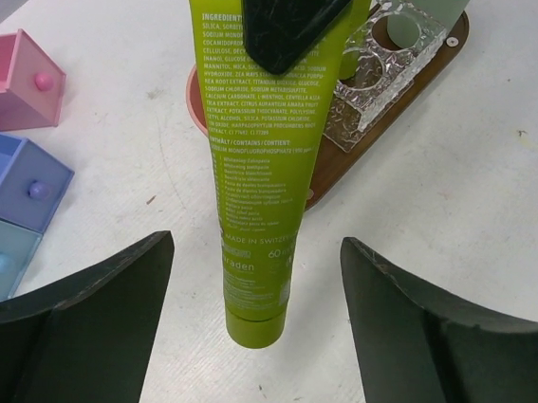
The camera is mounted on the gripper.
how far till the fingertips are even with the pink bin near (15, 84)
Reply in plain English.
Answer:
Along where the gripper points, the separation between its tips and the pink bin near (15, 84) is 23.6cm.
Please say if the pink bin near (15, 84) is on the left or right of the tool. Reply in plain English.
Answer:
To bring the tool in line with the pink bin near (15, 84), nudge it left.
how far ahead along the gripper direction is the tube near (266, 118)
Reply in plain English.
Answer:
The approach depth from the fingertips to the tube near (266, 118) is about 0.8cm.
